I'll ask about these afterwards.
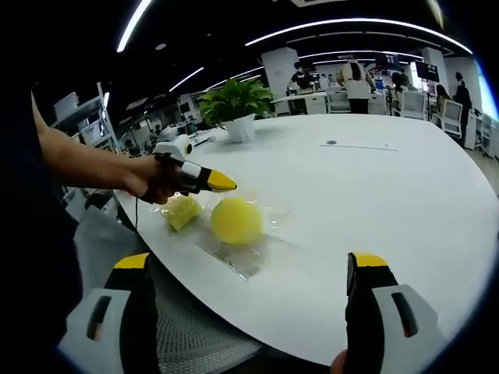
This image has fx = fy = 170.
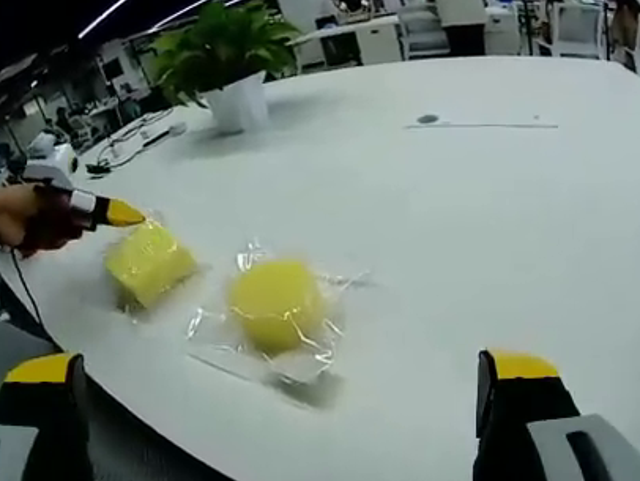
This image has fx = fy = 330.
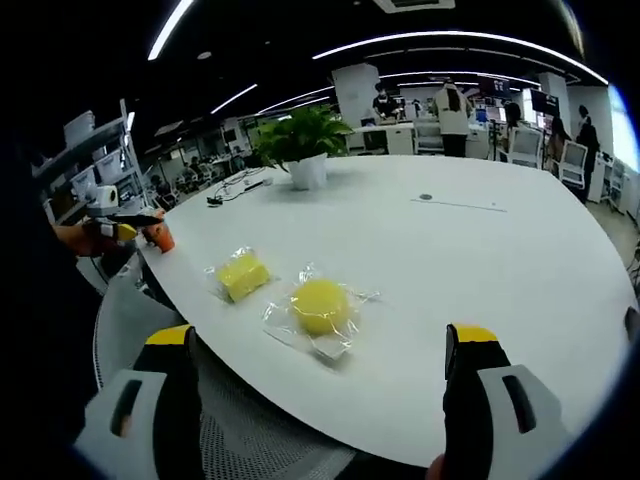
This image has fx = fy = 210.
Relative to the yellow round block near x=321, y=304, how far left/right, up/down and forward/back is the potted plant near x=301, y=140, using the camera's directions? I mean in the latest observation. left 6.9 cm; up 42.0 cm; forward 40.5 cm
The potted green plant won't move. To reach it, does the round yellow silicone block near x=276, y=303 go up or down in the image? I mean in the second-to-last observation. up
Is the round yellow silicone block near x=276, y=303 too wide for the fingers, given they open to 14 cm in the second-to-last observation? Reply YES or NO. NO
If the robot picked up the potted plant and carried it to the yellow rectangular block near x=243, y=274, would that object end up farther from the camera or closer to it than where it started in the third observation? closer
